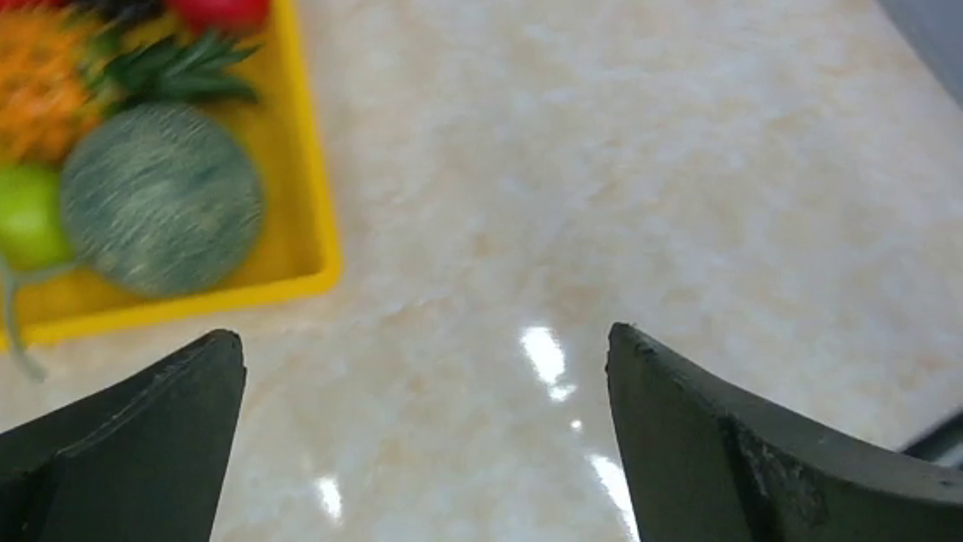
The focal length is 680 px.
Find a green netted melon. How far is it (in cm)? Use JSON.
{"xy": [160, 200], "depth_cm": 36.7}
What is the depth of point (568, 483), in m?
0.465
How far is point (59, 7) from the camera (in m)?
0.460
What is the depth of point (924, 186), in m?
0.549
